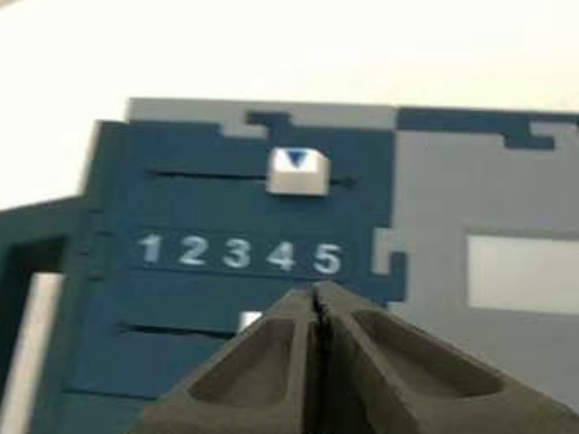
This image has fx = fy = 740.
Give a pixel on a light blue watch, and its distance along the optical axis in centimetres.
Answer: I don't see a light blue watch.
Locate the top slider and estimate the distance from the camera (centimetres).
Answer: (x=295, y=171), 24.1 centimetres
Measure the spot at pixel (x=159, y=137) to the spot at pixel (x=441, y=370), straight line.
Answer: About 18.8 centimetres.
How far from the spot at pixel (x=184, y=429) is the spot at pixel (x=530, y=342)?
Answer: About 16.9 centimetres.
